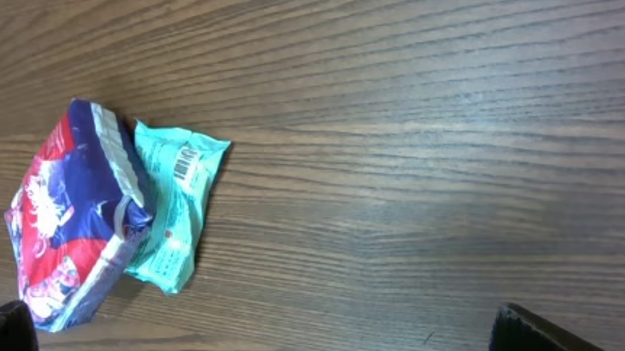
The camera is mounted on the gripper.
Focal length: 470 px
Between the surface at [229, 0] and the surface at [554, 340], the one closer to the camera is the surface at [554, 340].
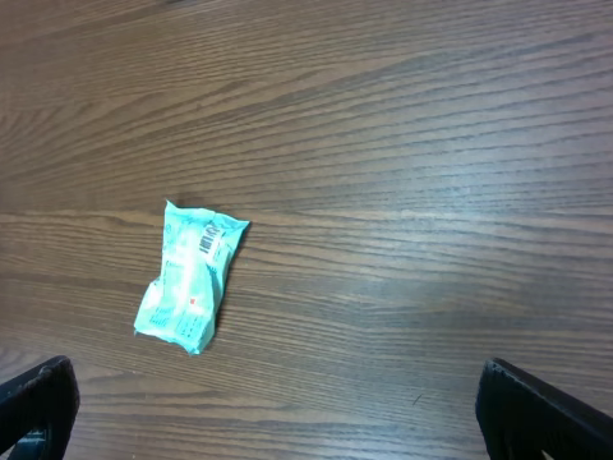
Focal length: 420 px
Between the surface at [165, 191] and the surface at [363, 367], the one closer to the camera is the surface at [363, 367].
